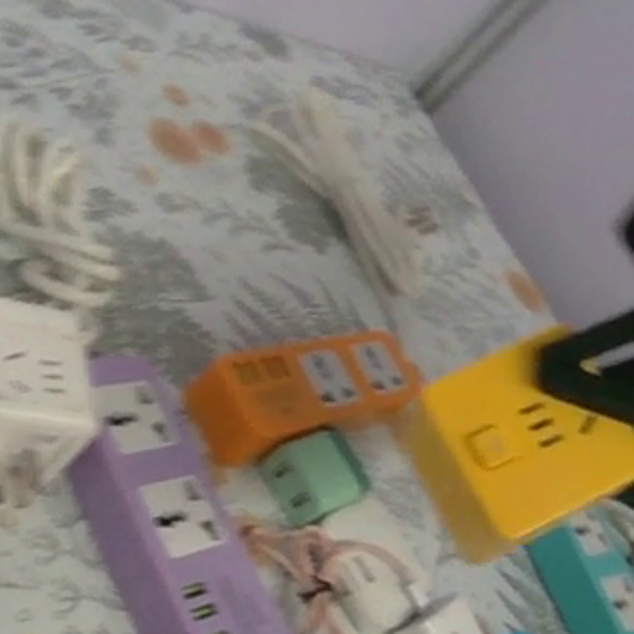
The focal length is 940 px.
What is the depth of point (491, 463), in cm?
30.9
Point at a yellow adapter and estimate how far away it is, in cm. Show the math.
Pixel: (522, 459)
Endpoints: (478, 362), (563, 518)
Span in pixels = √((563 - 478)² + (518 - 362)²) = 178 px
Real span ≈ 5.9 cm
Depth = focal length × real span / span in pixels = 940 × 5.9 / 178 = 31.2 cm
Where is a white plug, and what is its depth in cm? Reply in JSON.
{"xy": [3, 409], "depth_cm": 34.1}
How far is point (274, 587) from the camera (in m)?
0.454
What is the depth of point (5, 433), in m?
0.350
